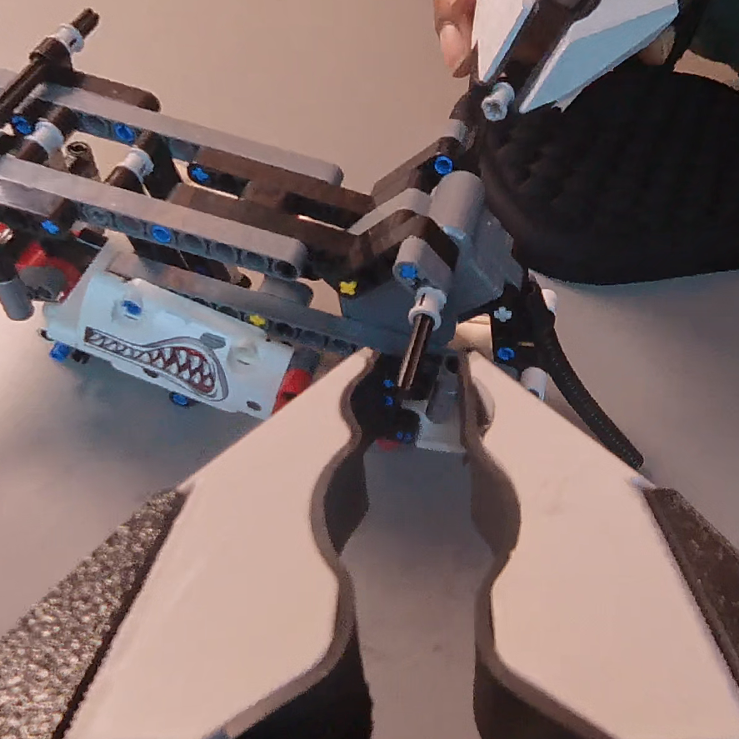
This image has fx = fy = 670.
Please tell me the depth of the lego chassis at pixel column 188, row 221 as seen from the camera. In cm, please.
18cm
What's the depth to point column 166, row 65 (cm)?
33cm
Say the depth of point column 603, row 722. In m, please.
0.06m
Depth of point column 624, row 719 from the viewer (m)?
0.06m
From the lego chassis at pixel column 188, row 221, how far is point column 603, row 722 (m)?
0.15m
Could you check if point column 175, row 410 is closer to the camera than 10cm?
No
